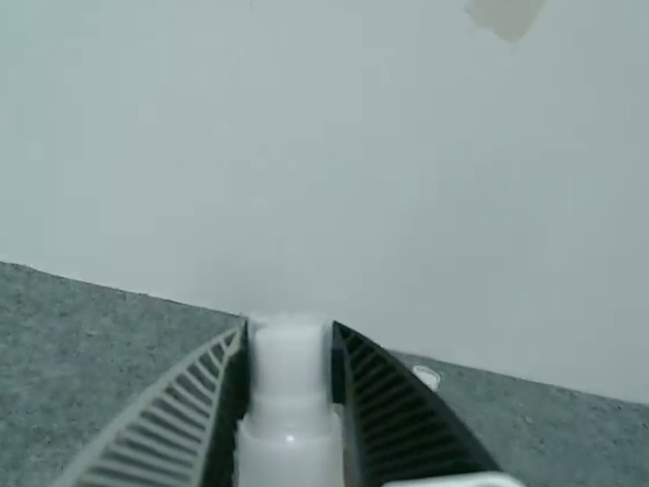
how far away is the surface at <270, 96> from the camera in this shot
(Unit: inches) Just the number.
16.9
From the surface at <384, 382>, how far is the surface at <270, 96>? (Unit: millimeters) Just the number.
361
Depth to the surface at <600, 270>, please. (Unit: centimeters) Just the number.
56.9
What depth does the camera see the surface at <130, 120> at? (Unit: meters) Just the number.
0.420
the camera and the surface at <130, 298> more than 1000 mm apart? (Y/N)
N
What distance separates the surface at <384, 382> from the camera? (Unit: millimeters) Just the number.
104
